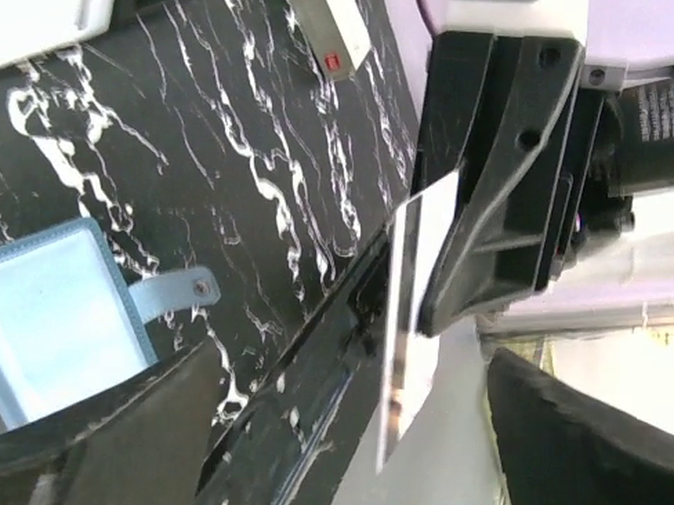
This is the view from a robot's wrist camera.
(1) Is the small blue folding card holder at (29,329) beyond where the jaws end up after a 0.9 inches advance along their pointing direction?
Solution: yes
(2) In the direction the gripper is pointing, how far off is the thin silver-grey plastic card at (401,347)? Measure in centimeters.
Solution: about 0.7 centimeters
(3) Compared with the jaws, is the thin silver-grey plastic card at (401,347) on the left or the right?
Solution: right
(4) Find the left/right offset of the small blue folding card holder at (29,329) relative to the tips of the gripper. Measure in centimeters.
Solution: 13.6 centimeters left
